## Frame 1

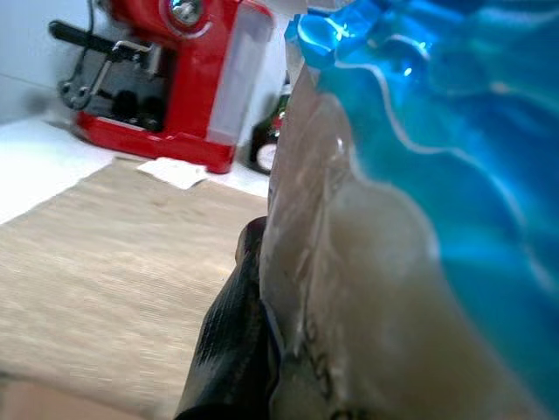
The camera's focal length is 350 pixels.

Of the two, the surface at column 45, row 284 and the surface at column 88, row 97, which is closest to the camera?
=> The nearer one is the surface at column 45, row 284.
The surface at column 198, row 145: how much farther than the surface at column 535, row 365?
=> Roughly 515 mm farther from the camera.
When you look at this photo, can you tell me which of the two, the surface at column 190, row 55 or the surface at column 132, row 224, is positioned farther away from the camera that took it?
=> The surface at column 190, row 55 is the more distant one.
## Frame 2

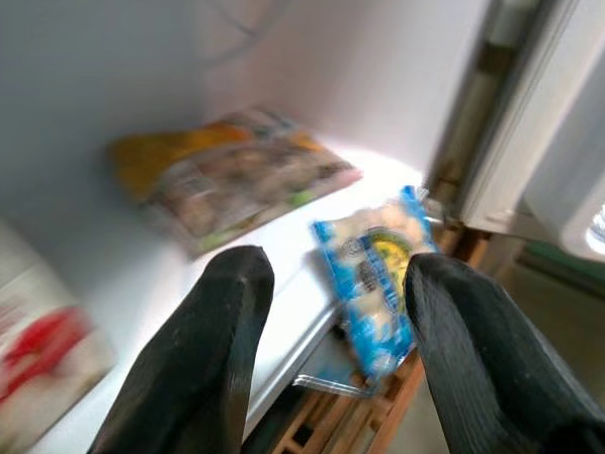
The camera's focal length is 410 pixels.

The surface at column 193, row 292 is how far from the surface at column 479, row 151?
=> The distance is about 303 mm.
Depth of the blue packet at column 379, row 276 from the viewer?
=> Roughly 254 mm.
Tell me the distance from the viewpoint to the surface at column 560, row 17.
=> That's 244 mm.
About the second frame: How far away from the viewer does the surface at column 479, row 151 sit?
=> 322 mm or so.
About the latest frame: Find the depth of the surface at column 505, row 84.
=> It's about 287 mm away.
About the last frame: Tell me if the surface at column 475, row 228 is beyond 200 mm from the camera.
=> Yep
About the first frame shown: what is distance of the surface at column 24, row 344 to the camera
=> The surface at column 24, row 344 sits about 191 mm away.
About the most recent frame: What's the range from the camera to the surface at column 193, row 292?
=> I'd say 76 mm.
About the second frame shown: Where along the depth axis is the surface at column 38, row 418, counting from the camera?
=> Estimated at 161 mm.
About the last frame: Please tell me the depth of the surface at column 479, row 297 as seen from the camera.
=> It's about 71 mm away.
